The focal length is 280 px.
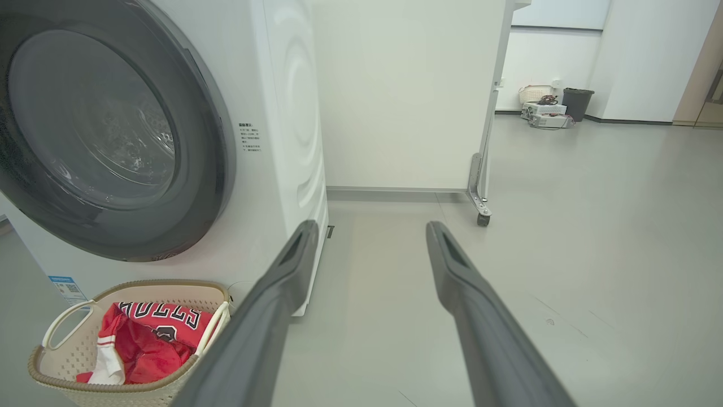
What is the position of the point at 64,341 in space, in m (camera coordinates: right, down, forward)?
(-0.487, 0.234, 0.434)

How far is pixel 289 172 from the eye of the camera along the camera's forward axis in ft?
1.567

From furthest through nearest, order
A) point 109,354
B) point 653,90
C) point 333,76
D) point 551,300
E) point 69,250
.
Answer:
point 653,90 > point 333,76 > point 551,300 > point 69,250 > point 109,354

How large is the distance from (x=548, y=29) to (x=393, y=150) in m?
2.433

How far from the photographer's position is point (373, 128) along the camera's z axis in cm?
97.2

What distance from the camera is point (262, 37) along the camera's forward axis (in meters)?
0.360

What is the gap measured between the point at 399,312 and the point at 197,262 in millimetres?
435

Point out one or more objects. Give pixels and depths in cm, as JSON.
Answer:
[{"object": "wheeled white partition", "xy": [407, 90], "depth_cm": 89.7}, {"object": "bin", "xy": [576, 103], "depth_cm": 233.9}]

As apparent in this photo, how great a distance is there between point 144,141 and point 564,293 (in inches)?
37.92

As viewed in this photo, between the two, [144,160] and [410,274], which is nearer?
[144,160]

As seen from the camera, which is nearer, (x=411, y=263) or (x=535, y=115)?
(x=411, y=263)

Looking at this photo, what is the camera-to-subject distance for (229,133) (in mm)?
394

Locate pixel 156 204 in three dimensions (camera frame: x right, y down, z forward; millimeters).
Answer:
(-334, 7, 454)

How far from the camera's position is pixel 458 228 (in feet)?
3.105

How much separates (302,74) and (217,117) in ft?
0.853

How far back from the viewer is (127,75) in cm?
39.3

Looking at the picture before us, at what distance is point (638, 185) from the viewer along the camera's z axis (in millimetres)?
1241

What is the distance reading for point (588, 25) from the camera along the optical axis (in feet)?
7.548
